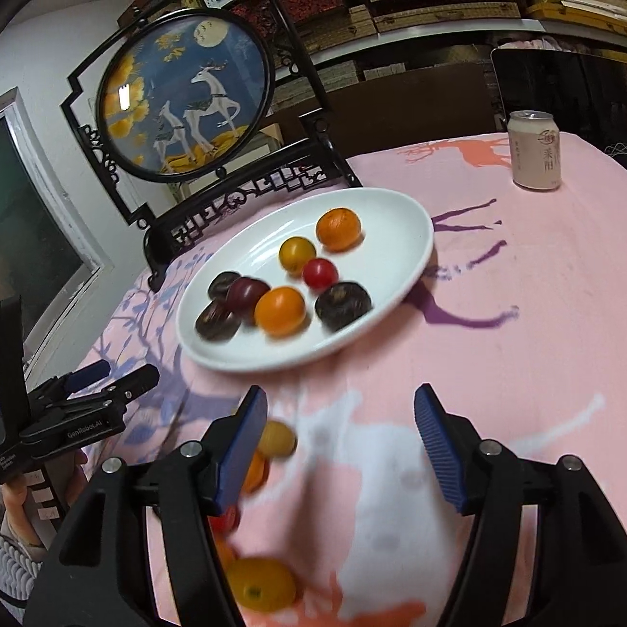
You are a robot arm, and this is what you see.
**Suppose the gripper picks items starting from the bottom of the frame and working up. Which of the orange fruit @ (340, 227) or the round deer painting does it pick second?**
The round deer painting

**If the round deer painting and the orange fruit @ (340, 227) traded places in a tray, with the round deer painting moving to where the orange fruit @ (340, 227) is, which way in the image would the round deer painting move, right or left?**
Right

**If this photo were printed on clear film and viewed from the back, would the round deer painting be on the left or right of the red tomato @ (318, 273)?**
Right

